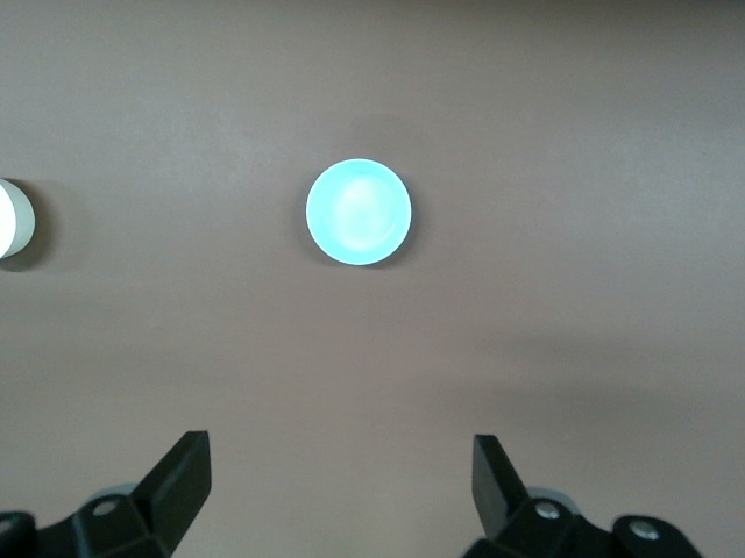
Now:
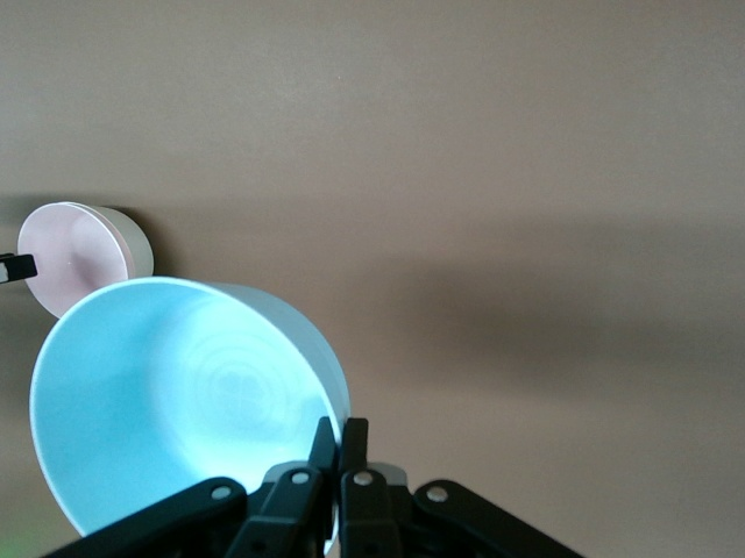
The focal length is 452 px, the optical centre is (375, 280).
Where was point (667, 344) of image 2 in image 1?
[409, 293]
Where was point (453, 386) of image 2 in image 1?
[265, 328]
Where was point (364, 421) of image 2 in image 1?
on the gripper
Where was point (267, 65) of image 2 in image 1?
[136, 87]
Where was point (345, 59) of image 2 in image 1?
[191, 88]
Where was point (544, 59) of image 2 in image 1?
[320, 98]
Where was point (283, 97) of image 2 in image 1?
[147, 109]
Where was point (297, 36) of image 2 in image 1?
[159, 70]
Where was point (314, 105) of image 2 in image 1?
[169, 116]
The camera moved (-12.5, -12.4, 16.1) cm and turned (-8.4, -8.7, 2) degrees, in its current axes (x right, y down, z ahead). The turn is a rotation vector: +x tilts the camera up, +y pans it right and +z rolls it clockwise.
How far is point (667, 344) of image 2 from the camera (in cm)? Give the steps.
Match in image 1: (409, 293)
Lens distortion: small
With the camera's turn undone = (409, 293) rotated by (8.4, 8.7, -2) degrees = (479, 223)
Parallax in x = 479 - 667 = -188 px
Pixels from centre = 479 - 375 = 104 px
Depth = (focal length · move right - pixels from centre · move ahead) / parallax = (452 · (-12.5) - 104 · 16.1) / (-188) = (-5650 - 1674.4) / (-188) = -7324.4 / (-188) = 39.0 cm
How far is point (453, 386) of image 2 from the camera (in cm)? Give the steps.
Match in image 1: (265, 328)
Lens distortion: small
With the camera's turn undone = (265, 328) rotated by (8.4, 8.7, -2) degrees = (337, 264)
Parallax in y = 264 - 386 = -122 px
Pixels from centre = 264 - 280 = -16 px
Depth = (focal length · move down - pixels from centre · move ahead) / parallax = (452 · (-12.4) - (-16) · 16.1) / (-122) = (-5604.8 - (-257.6)) / (-122) = -5347.2 / (-122) = 43.8 cm
